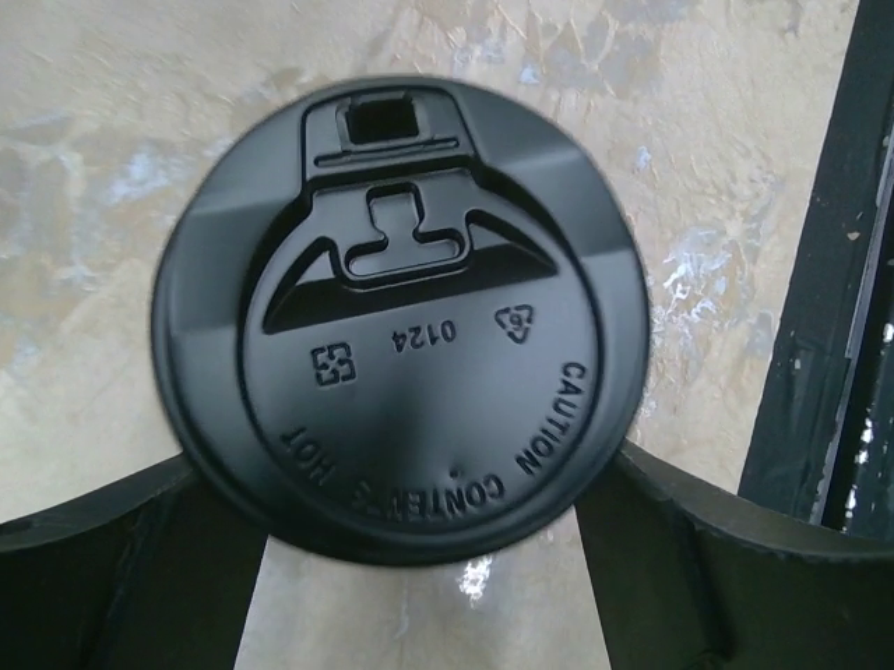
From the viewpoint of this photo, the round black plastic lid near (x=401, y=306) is 9 centimeters away.
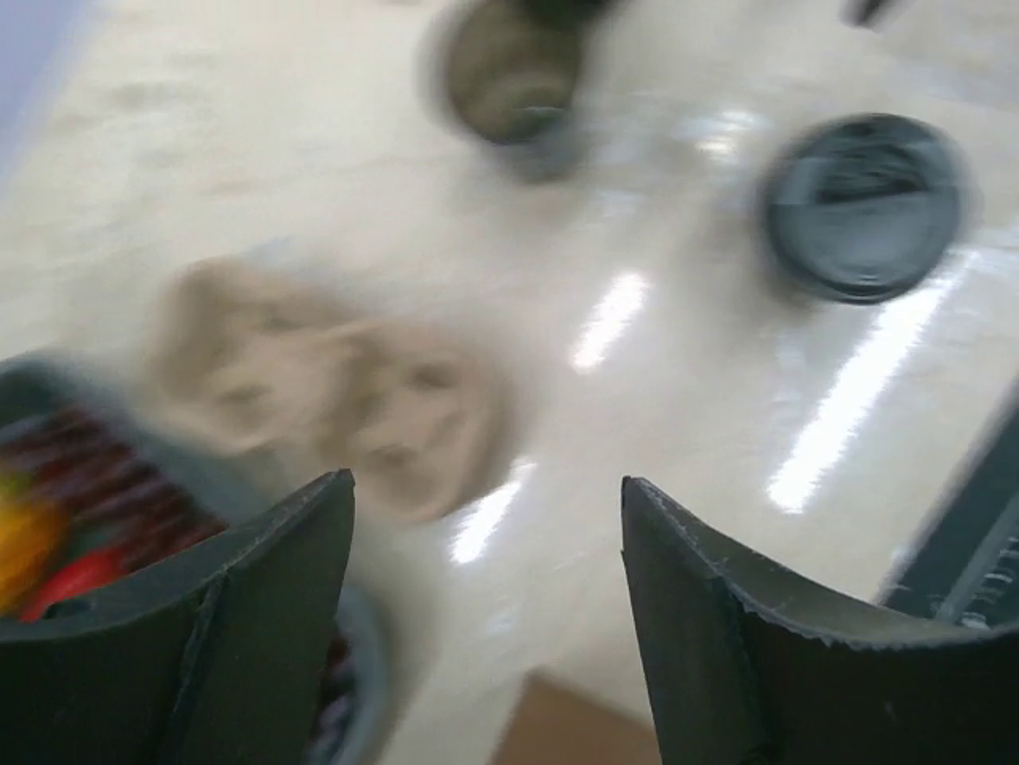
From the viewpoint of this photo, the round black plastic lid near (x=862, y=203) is 28 centimeters away.
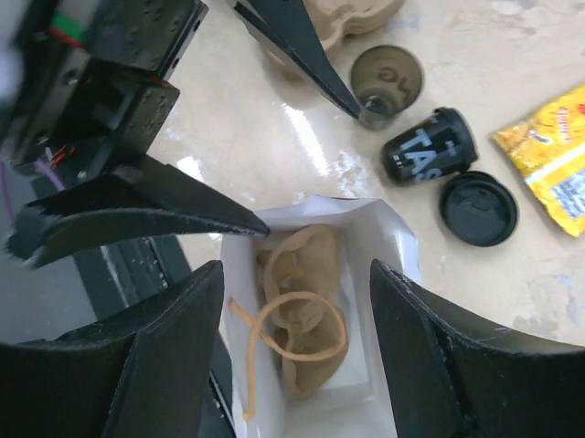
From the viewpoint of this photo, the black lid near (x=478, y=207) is 48 centimeters away.
